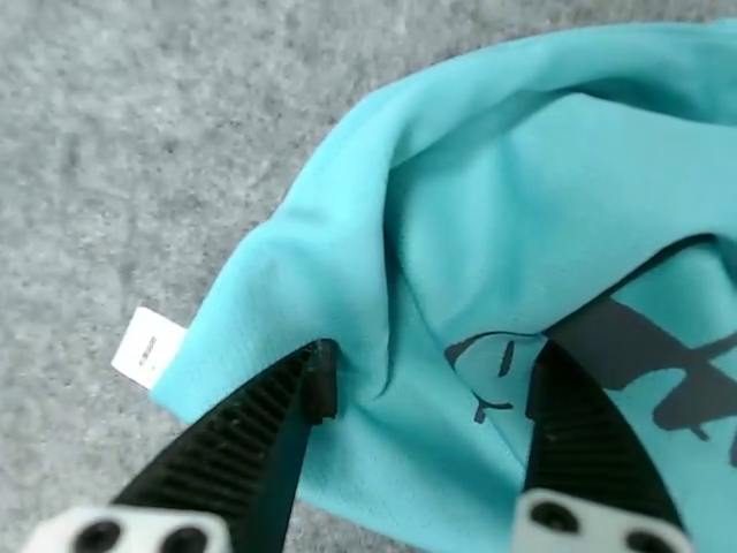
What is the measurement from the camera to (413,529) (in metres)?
0.124

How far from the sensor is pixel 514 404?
12.4cm

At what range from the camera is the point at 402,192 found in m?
0.116

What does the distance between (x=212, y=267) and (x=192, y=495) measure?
5.8 centimetres

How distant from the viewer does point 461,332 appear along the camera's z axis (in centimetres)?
12.2

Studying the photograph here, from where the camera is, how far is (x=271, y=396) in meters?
0.105

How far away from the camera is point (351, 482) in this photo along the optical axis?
0.125 meters

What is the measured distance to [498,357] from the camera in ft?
0.402

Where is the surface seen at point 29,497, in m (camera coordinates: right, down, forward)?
(-0.087, 0.060, 0.139)

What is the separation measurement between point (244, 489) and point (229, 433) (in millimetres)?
13

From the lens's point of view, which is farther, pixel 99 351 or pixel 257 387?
pixel 99 351

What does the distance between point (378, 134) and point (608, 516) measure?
0.257 feet

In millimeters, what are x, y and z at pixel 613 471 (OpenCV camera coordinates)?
(41, 32, 84)

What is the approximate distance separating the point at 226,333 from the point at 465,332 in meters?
0.055

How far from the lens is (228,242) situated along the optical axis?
0.408ft

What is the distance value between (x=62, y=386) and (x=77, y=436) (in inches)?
0.55

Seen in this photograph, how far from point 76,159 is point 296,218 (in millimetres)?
52

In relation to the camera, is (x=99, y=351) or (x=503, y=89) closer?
(x=503, y=89)

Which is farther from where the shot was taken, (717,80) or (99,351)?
(99,351)

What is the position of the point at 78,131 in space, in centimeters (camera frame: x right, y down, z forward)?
(-6.3, -3.1, 11.9)

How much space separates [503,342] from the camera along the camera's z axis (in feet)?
0.399
